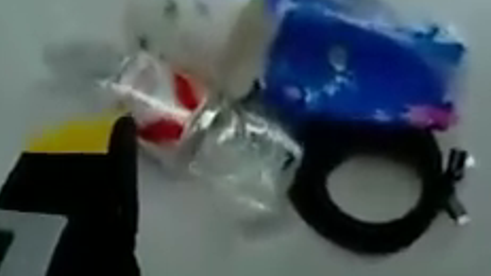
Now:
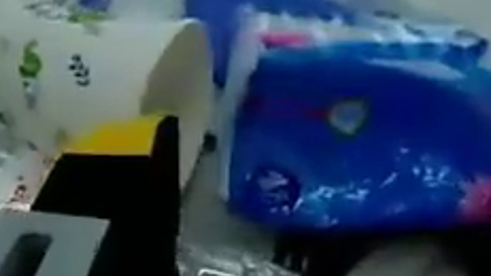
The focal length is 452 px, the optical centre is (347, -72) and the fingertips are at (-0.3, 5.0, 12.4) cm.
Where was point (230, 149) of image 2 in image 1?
[266, 69]
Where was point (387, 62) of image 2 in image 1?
[366, 27]
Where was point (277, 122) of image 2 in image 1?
[296, 57]
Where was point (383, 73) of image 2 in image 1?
[362, 32]
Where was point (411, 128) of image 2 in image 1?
[379, 70]
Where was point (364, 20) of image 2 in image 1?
[357, 13]
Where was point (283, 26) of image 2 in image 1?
[304, 5]
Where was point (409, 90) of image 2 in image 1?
[378, 45]
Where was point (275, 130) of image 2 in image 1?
[294, 61]
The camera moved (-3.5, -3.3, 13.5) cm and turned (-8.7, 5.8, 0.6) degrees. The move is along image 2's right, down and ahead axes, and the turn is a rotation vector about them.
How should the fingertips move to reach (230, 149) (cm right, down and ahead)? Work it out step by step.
Same point in image 1: (266, 69)
Lens distortion: too large to triangulate
Estimated depth: about 14.9 cm
Right of the camera: about -4.3 cm
Down from the camera: about 8.2 cm
Offset = (right, down, depth) - fingertips = (-4.3, 8.2, 14.9) - (-0.3, 5.0, 12.4) = (-4.0, 3.2, 2.5) cm
Would the fingertips close on that exact spot? no
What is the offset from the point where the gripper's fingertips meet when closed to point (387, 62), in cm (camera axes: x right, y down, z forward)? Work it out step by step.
Same point in image 1: (366, 27)
Lens distortion: small
Corrected for the turn = (366, 27) rotated by (8.7, -5.8, -0.6) degrees = (321, -43)
Disparity in y = -43 - 62 = -105 px
Pixels from centre = -43 - (-72) = 29 px
Depth = (focal length * move down - pixels from centre * move ahead) / disparity = (452 * (-3.3) - 29 * 13.5) / (-105) = (-1491.6 - 391.5) / (-105) = -1883.1 / (-105) = 17.9 cm
Right of the camera: about 1.7 cm
Down from the camera: about 5.5 cm
Offset = (right, down, depth) - fingertips = (1.7, 5.5, 17.9) - (-0.3, 5.0, 12.4) = (2.0, 0.5, 5.5) cm
Would the fingertips close on that exact spot? no
